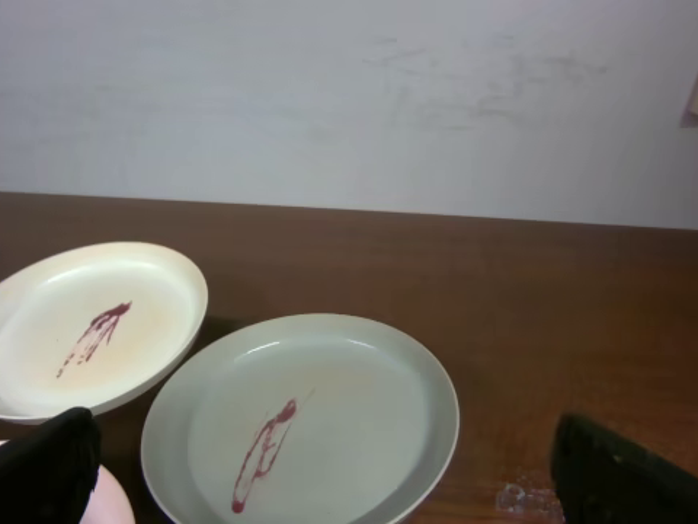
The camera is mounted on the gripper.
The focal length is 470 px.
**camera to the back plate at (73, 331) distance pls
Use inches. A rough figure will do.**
14 in

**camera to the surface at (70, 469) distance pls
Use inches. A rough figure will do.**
3 in

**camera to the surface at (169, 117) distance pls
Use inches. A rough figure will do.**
23 in

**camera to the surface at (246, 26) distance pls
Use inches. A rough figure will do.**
21 in

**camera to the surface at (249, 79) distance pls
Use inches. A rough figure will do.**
22 in

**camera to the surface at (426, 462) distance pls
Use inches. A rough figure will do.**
10 in

